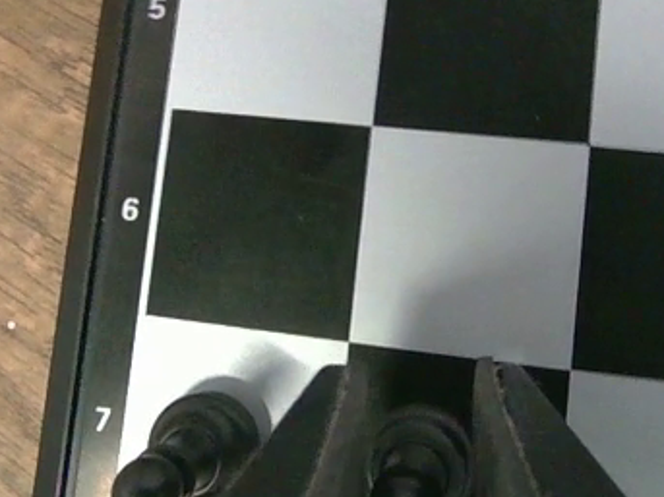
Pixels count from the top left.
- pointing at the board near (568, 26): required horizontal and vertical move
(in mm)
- right: 21 millimeters, then up: 40 millimeters
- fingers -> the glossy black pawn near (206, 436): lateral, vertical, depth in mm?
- left: 29 millimeters, then down: 8 millimeters, then forward: 3 millimeters
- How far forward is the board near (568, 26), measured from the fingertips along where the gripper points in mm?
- about 35 millimeters
